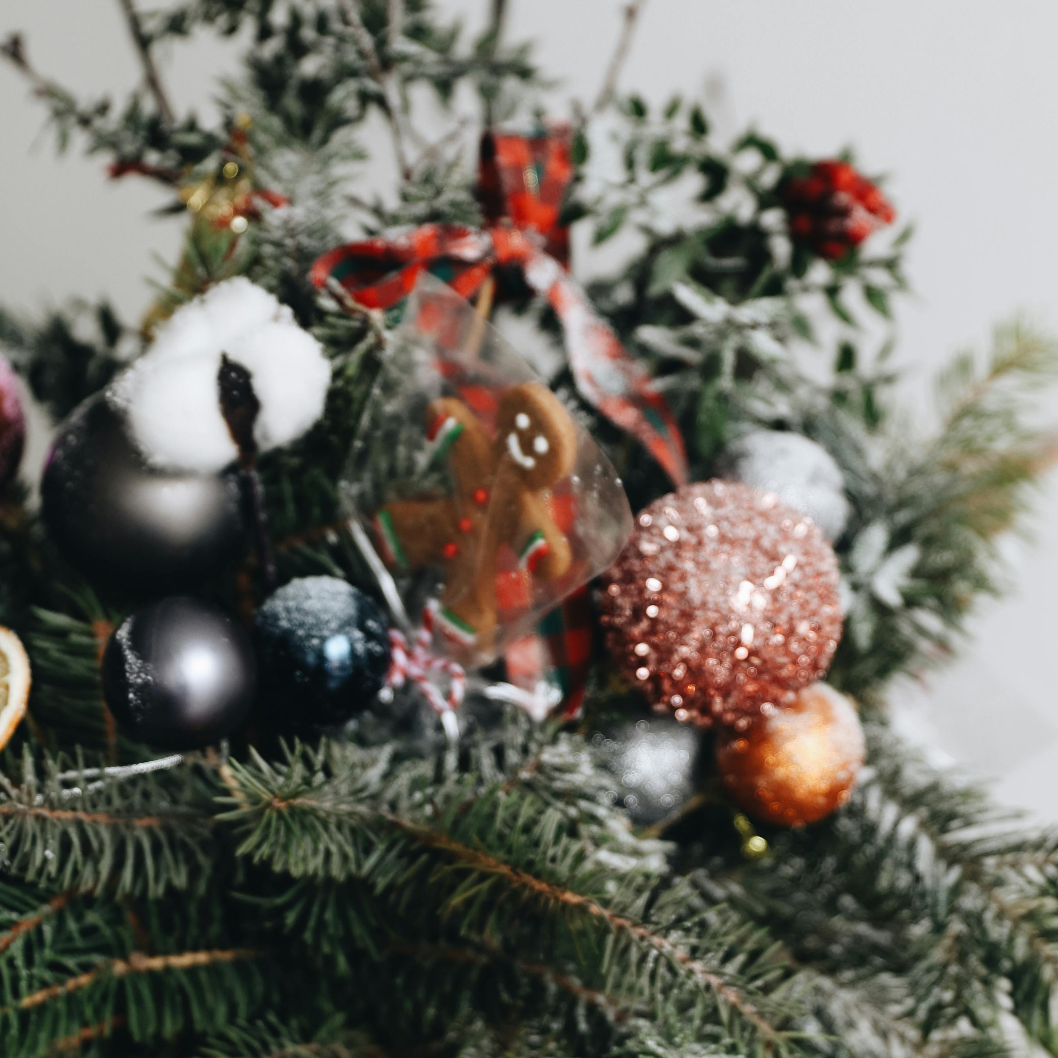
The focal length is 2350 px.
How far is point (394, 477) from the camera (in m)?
0.678
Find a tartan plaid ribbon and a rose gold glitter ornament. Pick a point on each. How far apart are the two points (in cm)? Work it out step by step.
Tartan plaid ribbon: at (531, 261), depth ~ 69.0 cm
Rose gold glitter ornament: at (721, 603), depth ~ 64.9 cm
Offset across the image ~ 11.4 cm
Depth offset = 69.0 - 64.9 = 4.1 cm
Straight-line distance = sqrt(offset across the image**2 + depth offset**2) = sqrt(11.4**2 + 4.1**2) = 12.1 cm
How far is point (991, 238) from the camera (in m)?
0.913
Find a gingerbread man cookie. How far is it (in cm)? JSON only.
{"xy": [486, 507], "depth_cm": 66.3}
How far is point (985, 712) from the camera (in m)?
0.770
